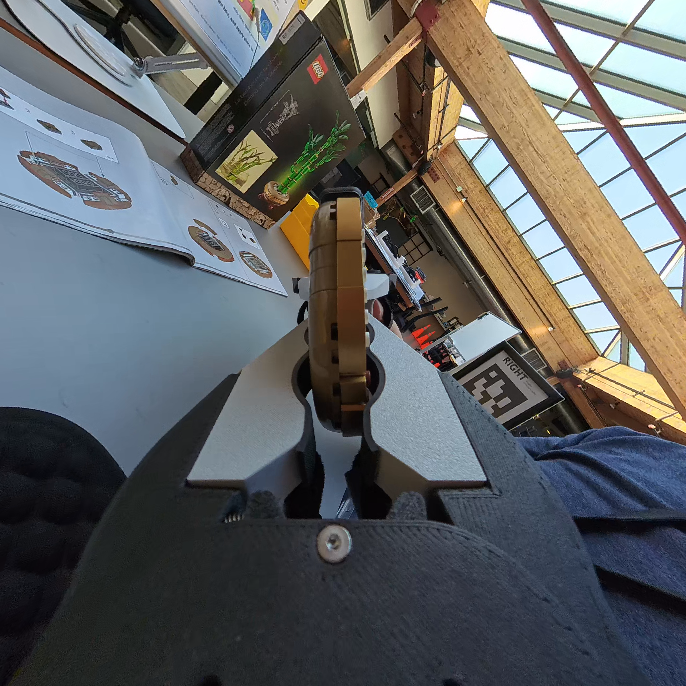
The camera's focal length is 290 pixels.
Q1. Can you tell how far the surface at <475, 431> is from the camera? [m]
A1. 0.075

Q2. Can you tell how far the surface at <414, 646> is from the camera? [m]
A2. 0.040

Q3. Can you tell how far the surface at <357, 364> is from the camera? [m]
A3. 0.090

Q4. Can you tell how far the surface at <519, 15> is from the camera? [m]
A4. 4.430

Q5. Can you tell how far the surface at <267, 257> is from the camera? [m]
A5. 0.527

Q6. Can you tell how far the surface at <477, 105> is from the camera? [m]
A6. 3.872

